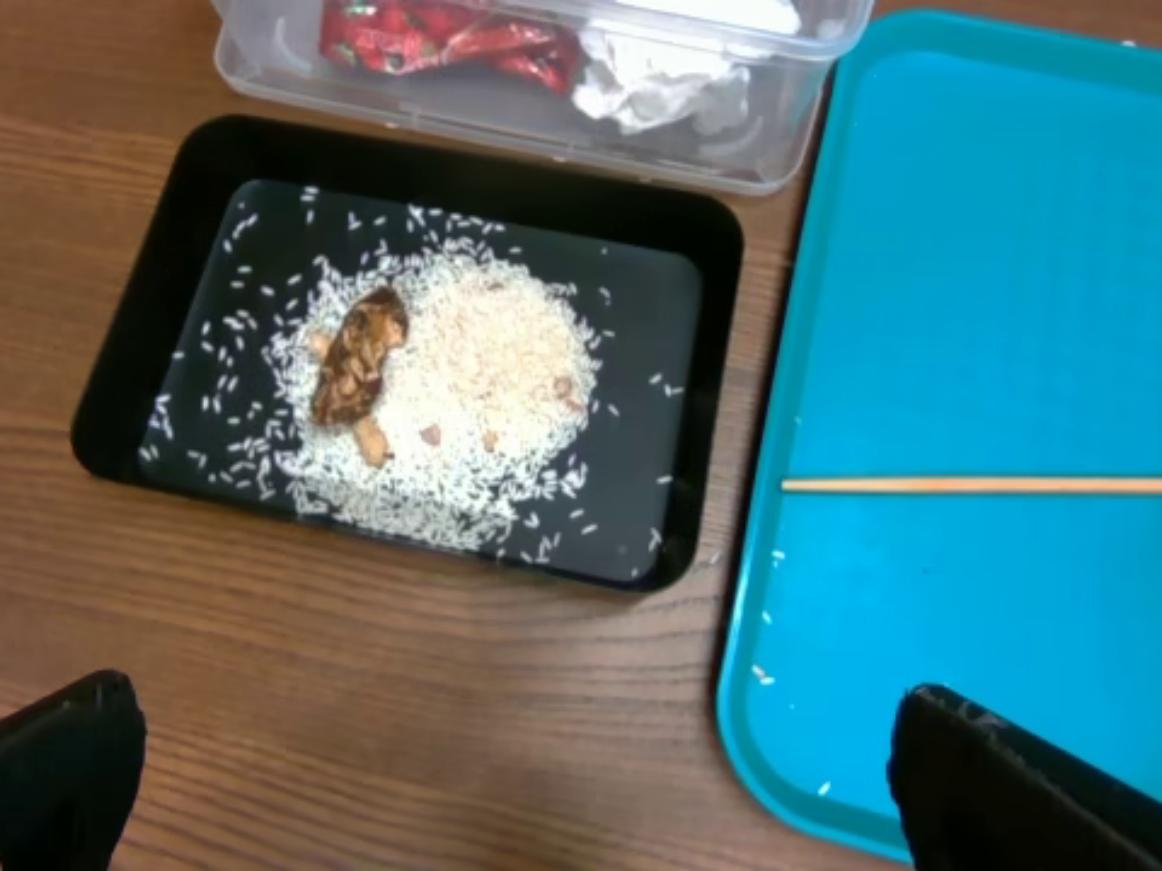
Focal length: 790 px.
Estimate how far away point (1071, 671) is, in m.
0.331
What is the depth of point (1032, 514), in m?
0.350
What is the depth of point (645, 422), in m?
0.367
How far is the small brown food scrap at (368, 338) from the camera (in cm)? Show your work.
Real size ≈ 7.1 cm
Endpoints: (330, 423), (391, 289)
Size in the image = √((391 - 330)² + (423 - 289)²) = 147 px
Depth = focal length · real size / size in the image = 790 · 7.1 / 147 = 38.2 cm
